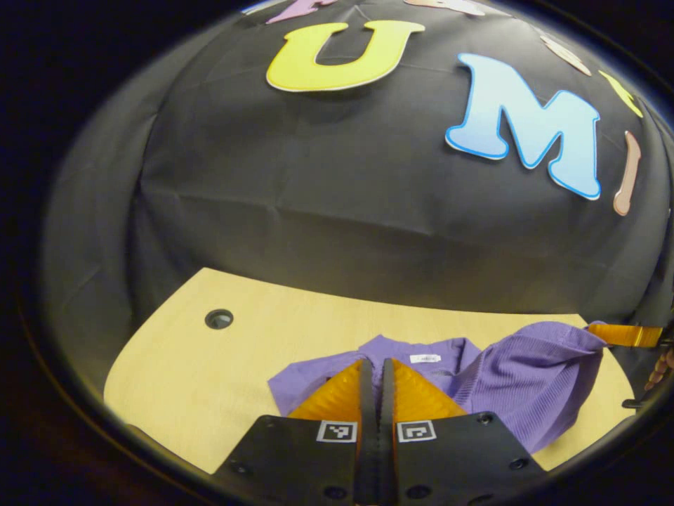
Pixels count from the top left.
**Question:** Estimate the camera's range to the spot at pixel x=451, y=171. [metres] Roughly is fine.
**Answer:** 0.34 m

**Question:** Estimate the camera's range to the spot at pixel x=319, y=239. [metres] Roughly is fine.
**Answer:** 0.45 m

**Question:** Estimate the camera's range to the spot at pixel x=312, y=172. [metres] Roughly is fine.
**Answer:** 0.40 m

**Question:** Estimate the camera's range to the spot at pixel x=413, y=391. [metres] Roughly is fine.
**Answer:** 0.09 m

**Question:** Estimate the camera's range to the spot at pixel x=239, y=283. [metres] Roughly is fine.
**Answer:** 0.49 m

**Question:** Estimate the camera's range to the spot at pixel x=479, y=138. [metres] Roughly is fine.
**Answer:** 0.30 m

